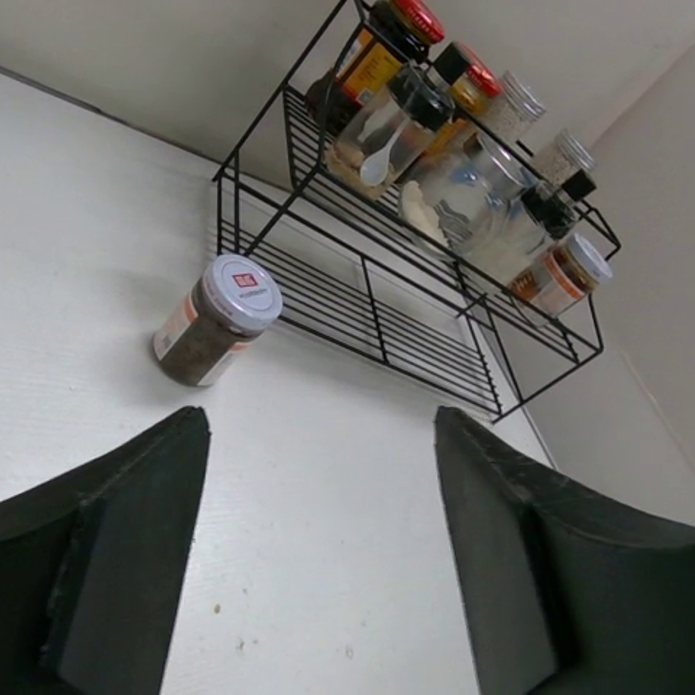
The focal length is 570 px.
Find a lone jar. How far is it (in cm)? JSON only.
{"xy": [216, 319], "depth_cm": 39.2}
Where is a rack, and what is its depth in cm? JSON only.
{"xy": [354, 283], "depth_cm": 71.4}
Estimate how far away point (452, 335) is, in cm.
82.0
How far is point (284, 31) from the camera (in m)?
0.59
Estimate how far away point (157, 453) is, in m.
0.11
